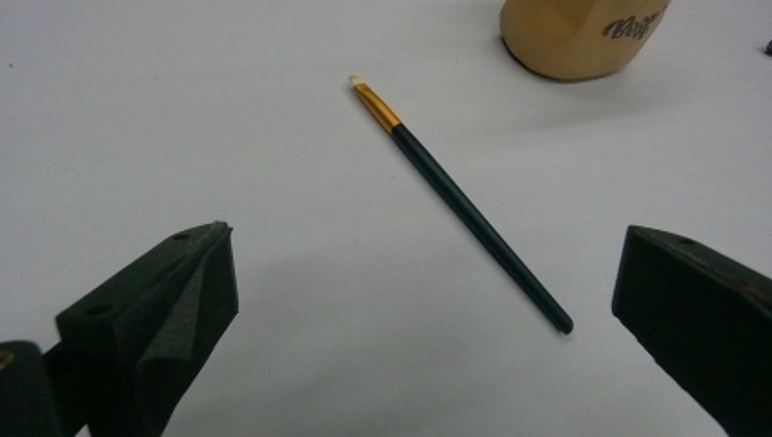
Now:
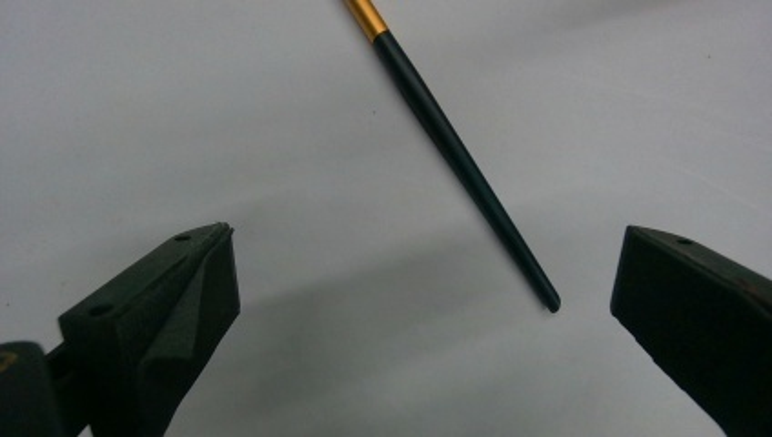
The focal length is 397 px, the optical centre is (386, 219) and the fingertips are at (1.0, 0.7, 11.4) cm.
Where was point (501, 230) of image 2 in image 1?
[510, 266]
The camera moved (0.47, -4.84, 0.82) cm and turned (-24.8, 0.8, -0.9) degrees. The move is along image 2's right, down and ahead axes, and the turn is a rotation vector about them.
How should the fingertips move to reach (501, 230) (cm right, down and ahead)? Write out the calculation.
In image 1: (510, 266)
Lens distortion: small
Without the rotation = (510, 266) rotated by (24.8, -0.8, 0.9) degrees = (510, 92)
Shift in y = 92 - 230 = -138 px
Pixels from centre = 92 - 219 = -127 px
Depth = (focal length × move down - pixels from centre × move ahead) / shift = (397 × (-4.84) - (-127) × 0.82) / (-138) = (-1921.48 - (-104.14)) / (-138) = -1817.34 / (-138) = 13.2 cm
Right of the camera = (x - centre x) × depth / focal length = (501 - 386) × 13.2 / 397 = 3.8 cm
Down from the camera = (y - centre y) × depth / focal length = (230 - 219) × 13.2 / 397 = 0.4 cm
From the fingertips = (right, down, depth) - fingertips = (3.8, 0.4, 13.2) - (1.0, 0.7, 11.4) = (2.8, -0.3, 1.8) cm
Between the fingers? no
